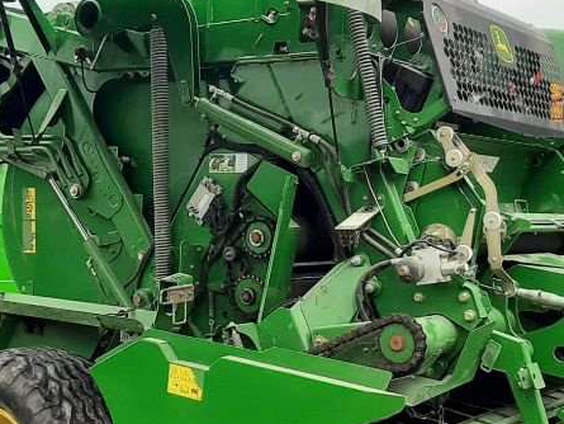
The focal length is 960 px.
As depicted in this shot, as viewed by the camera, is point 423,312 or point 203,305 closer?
point 423,312

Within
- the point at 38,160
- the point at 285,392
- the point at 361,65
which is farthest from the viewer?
the point at 38,160

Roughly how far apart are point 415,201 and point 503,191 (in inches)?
44.9

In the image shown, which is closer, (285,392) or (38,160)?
(285,392)

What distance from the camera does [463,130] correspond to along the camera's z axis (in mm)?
4721

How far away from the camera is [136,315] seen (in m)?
4.49

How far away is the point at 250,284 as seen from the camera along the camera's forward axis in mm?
4630

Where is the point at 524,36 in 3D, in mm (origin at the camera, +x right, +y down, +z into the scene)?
(1289, -939, 5304)

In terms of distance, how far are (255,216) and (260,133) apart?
403 millimetres

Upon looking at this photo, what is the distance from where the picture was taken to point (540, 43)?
5.50m

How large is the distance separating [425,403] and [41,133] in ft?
8.20

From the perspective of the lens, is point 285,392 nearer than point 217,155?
Yes

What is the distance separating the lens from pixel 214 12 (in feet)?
16.0

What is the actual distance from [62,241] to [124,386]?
1.38 meters

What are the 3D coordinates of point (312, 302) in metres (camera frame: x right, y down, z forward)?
(0.13, 0.38, 4.09)

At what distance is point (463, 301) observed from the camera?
395 centimetres

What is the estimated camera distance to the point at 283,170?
4504 millimetres

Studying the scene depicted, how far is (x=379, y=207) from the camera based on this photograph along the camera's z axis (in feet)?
13.9

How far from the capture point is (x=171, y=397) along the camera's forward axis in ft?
12.9

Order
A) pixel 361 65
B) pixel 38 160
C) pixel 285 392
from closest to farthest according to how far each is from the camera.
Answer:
pixel 285 392, pixel 361 65, pixel 38 160

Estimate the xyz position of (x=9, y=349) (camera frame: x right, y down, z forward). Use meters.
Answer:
(-1.37, 0.69, 4.72)

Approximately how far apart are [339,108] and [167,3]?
1.09 metres

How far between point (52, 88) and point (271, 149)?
1526 mm
